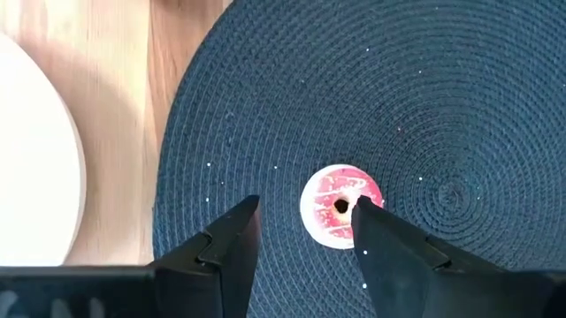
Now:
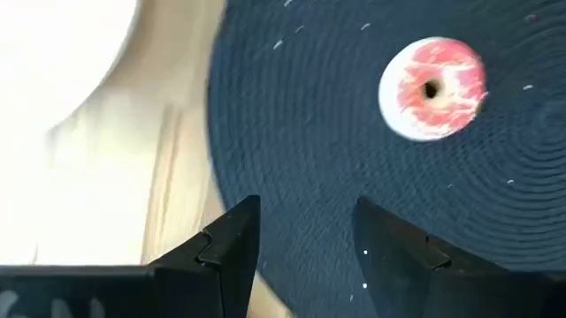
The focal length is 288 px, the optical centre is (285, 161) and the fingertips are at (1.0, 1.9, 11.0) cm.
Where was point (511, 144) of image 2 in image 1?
[427, 226]
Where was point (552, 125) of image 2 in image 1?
[452, 202]
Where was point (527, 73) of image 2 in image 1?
[415, 169]
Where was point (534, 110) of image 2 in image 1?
[433, 195]
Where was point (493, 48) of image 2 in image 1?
[382, 158]
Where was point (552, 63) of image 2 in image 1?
[430, 157]
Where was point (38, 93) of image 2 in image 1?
out of view
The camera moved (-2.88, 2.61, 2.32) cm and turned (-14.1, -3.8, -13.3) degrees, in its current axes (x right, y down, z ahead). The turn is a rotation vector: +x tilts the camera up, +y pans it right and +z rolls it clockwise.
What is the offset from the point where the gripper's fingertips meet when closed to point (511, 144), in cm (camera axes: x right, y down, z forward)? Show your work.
Same point in image 1: (427, 226)
Lens distortion: small
With the camera's turn undone = (427, 226) rotated by (14.1, 3.8, 13.3) degrees = (435, 188)
Disparity in x = 435 - 511 = -76 px
Pixels from centre = 435 - 285 = 150 px
Depth = (focal length * move right - pixels from centre * move ahead) / disparity = (288 * (-2.88) - 150 * 2.32) / (-76) = (-829.44 - 348) / (-76) = -1177.44 / (-76) = 15.5 cm
Right of the camera ≈ 12.4 cm
Down from the camera ≈ -1.0 cm
From the fingertips = (right, down, depth) - fingertips = (12.4, -1.0, 15.5) - (1.0, 1.9, 11.0) = (11.4, -2.9, 4.5) cm
Would closing now pinch that exact spot? no
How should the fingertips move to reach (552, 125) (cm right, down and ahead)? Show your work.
Same point in image 1: (452, 202)
Lens distortion: small
With the camera's turn undone = (452, 202) rotated by (14.1, 3.8, 13.3) degrees = (468, 172)
Disparity in x = 468 - 552 = -84 px
Pixels from centre = 468 - 285 = 183 px
Depth = (focal length * move right - pixels from centre * move ahead) / disparity = (288 * (-2.88) - 183 * 2.32) / (-84) = (-829.44 - 424.56) / (-84) = -1254 / (-84) = 14.9 cm
Right of the camera ≈ 14.0 cm
Down from the camera ≈ -1.9 cm
From the fingertips = (right, down, depth) - fingertips = (14.0, -1.9, 14.9) - (1.0, 1.9, 11.0) = (13.0, -3.8, 3.9) cm
Would closing now pinch that exact spot? no
